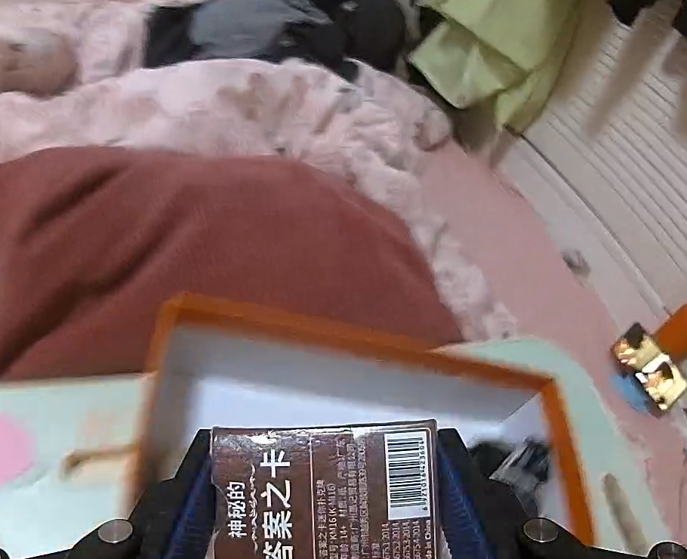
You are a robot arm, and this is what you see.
From where this photo was taken, how far away is the brown card box located at column 325, row 506? Roughly is fine.
The brown card box located at column 325, row 506 lies at roughly 96 millimeters from the camera.

Using depth, how far is the surface at column 387, row 23 from the brown card box located at column 325, row 506? Roughly is fine.
The surface at column 387, row 23 and the brown card box located at column 325, row 506 sit about 1116 millimeters from each other.

camera to the orange container located at column 358, row 340 distance pls
Roughly is fine.
The orange container located at column 358, row 340 lies at roughly 261 millimeters from the camera.

The dark red pillow located at column 192, row 245 is how far from the camera? Roughly is fine.
The distance between the lens and the dark red pillow located at column 192, row 245 is 289 millimeters.

Would you say the surface at column 342, row 350 sits under 430 millimeters away from the camera? True or false?
true

